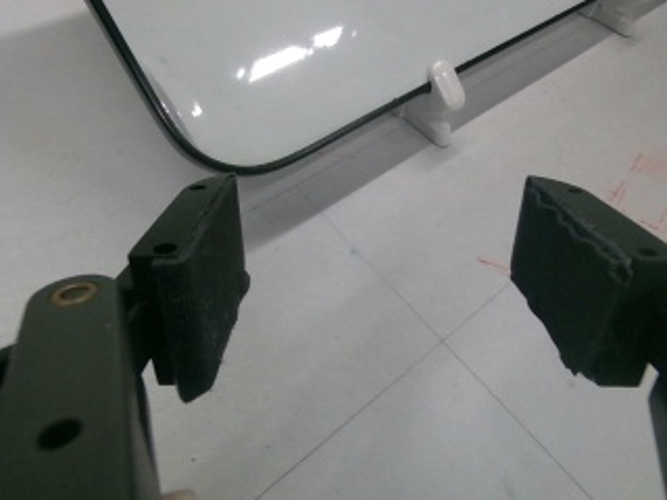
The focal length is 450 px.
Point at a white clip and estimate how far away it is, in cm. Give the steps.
Position in the image: (428, 109)
Edges: (422, 132), (458, 78)
Apparent size = sqrt((458 - 422)^2 + (132 - 78)^2) = 65 px
Actual size ≈ 3.1 cm
Distance = focal length * actual size / apparent size = 450 * 3.1 / 65 = 21.5 cm
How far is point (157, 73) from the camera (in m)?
0.150
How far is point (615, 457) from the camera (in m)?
0.149
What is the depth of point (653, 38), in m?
0.293
